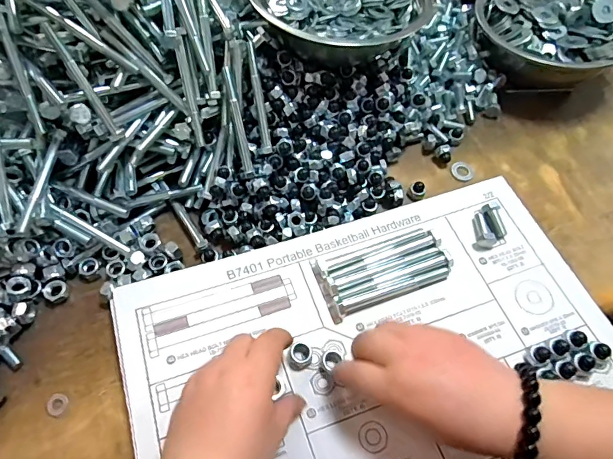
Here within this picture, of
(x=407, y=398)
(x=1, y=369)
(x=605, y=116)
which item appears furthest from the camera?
(x=605, y=116)

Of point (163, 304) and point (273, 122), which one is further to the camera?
point (273, 122)

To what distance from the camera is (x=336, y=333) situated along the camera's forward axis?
36.7cm

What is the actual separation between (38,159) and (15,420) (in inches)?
8.56

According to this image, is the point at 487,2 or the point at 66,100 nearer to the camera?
the point at 66,100

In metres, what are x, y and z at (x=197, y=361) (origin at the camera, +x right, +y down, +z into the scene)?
(-0.086, 0.103, 0.349)

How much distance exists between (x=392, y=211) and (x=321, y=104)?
126 mm

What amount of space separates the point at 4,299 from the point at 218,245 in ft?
0.605

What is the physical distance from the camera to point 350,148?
1.450 ft

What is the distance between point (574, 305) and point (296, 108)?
0.302 m

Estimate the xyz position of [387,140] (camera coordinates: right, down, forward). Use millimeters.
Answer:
(84, -94, 462)

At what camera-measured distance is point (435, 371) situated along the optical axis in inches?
10.86

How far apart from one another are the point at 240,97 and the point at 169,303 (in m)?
0.204

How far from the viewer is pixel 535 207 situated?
1.516ft

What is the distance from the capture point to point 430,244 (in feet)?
1.317

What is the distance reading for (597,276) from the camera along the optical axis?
428 millimetres

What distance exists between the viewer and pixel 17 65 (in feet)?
1.159

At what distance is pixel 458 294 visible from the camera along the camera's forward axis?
39.0 cm

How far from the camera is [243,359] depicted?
28.2cm

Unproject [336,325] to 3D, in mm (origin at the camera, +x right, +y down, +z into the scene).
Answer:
(24, 79, 371)

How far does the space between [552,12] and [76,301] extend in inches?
23.16

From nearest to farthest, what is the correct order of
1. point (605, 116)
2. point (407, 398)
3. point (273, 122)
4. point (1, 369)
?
point (407, 398) < point (1, 369) < point (273, 122) < point (605, 116)
